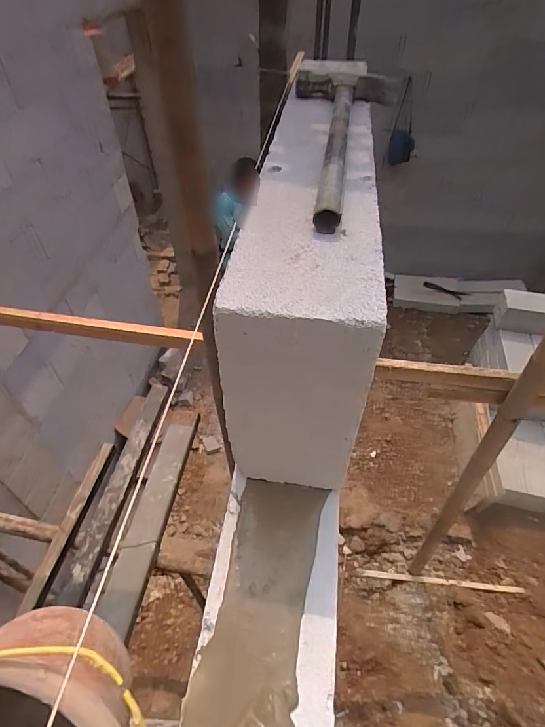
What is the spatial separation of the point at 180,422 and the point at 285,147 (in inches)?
45.91

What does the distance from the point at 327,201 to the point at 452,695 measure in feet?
8.85

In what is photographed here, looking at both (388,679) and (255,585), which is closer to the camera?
(255,585)

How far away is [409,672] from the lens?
223.9 cm

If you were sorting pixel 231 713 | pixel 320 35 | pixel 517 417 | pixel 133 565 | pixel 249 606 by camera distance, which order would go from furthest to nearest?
pixel 517 417 > pixel 133 565 > pixel 320 35 > pixel 249 606 > pixel 231 713

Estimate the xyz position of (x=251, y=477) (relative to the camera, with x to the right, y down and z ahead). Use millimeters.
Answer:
(-19, 104, 380)

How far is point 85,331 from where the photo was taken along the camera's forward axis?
1590 mm

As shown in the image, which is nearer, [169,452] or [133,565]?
[133,565]

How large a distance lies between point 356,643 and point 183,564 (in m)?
1.85

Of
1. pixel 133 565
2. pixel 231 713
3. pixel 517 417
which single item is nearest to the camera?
pixel 231 713

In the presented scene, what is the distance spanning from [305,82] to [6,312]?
1.55 metres

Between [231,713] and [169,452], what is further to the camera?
[169,452]

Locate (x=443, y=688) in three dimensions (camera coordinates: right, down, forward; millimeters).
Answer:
(881, 1670, 2139)

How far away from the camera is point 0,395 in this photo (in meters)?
2.11

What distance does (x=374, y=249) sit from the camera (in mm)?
278

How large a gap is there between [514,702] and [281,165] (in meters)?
2.82

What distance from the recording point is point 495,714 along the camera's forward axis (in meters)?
2.03

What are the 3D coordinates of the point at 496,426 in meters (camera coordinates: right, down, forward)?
(0.761, 0.214, 1.409)

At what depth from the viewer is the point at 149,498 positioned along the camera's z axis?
1242 mm

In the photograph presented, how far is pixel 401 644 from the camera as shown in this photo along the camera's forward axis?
236.3 centimetres

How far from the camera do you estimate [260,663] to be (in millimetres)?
288

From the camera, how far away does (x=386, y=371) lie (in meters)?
1.44

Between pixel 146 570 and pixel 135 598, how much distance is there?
0.229ft
